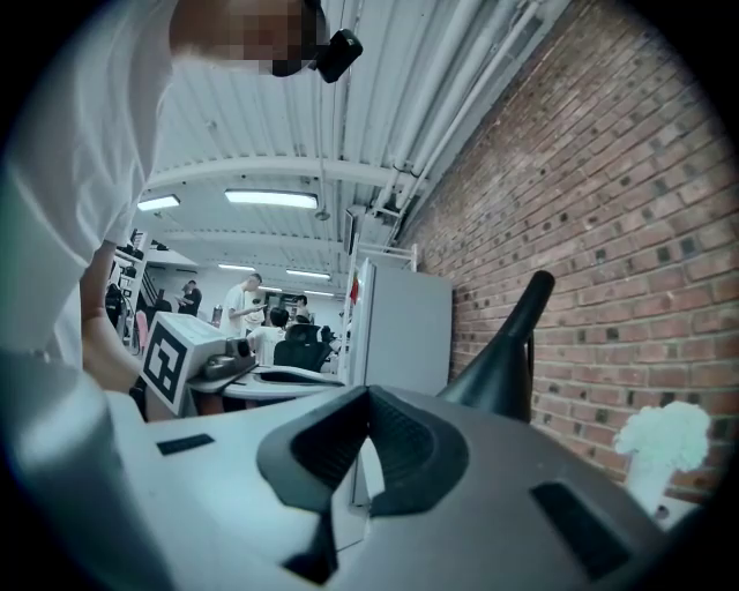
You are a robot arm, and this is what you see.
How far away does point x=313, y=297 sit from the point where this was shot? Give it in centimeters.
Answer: 400.6cm.
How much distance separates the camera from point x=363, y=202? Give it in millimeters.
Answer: 2316mm.
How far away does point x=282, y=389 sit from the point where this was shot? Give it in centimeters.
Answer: 12.3cm.
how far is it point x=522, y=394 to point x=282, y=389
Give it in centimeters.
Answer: 26.5cm.
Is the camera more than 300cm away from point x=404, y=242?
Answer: No.
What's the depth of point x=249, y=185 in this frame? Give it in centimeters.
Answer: 190.8cm.
